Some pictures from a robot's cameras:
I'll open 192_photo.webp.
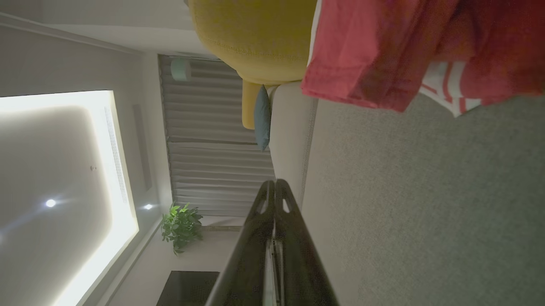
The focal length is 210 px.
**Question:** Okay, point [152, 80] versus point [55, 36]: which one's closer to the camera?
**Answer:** point [55, 36]

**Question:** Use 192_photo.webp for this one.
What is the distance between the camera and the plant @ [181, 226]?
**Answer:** 3.52 m

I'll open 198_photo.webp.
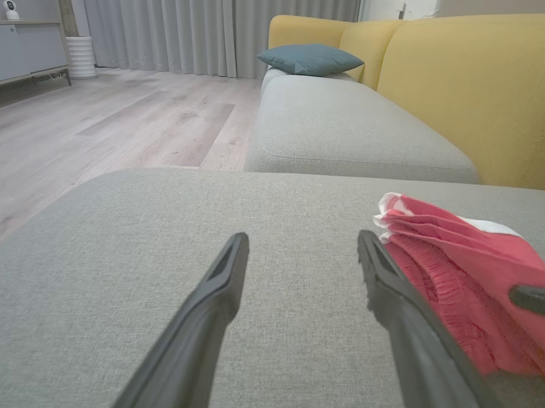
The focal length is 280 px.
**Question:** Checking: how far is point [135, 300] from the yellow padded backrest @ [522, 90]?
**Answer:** 0.81 m

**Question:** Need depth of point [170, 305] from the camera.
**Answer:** 0.22 m

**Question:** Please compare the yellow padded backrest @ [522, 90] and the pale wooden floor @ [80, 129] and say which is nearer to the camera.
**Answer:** the yellow padded backrest

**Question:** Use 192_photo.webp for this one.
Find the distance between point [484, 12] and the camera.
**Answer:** 0.09 m

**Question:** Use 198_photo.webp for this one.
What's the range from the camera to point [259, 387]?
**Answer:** 0.17 m

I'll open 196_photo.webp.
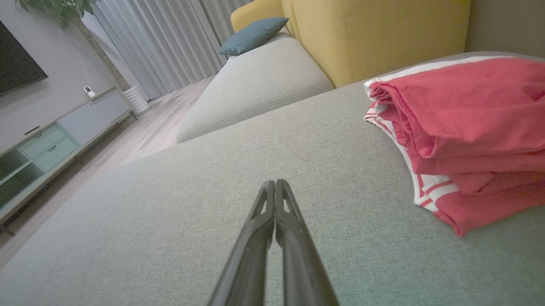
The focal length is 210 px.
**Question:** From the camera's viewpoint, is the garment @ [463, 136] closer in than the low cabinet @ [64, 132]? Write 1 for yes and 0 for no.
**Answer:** 1

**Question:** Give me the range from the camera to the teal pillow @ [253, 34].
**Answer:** 1.53 m

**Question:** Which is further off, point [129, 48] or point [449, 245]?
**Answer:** point [129, 48]

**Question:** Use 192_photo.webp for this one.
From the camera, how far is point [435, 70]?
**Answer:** 0.12 m

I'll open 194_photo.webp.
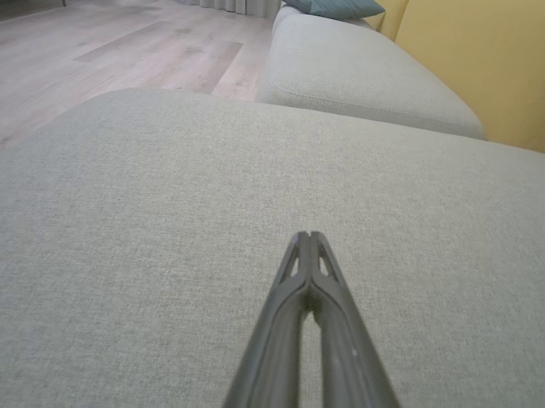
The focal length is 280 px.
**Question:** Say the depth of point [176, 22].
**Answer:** 2.45 m

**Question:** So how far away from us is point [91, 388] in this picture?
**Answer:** 0.15 m

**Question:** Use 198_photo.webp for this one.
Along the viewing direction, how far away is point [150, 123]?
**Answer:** 1.81 m

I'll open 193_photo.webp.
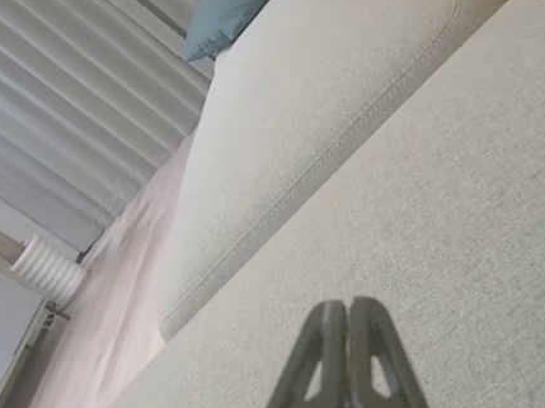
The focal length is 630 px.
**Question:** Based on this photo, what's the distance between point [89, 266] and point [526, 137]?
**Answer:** 3.85 m

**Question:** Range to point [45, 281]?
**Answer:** 3.59 m

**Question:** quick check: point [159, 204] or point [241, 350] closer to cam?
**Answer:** point [241, 350]

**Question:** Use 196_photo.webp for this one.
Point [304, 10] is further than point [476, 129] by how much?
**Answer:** 0.74 m

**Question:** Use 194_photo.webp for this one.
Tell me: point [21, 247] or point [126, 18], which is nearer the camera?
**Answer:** point [21, 247]

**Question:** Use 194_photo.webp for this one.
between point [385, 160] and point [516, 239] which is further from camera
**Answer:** point [385, 160]

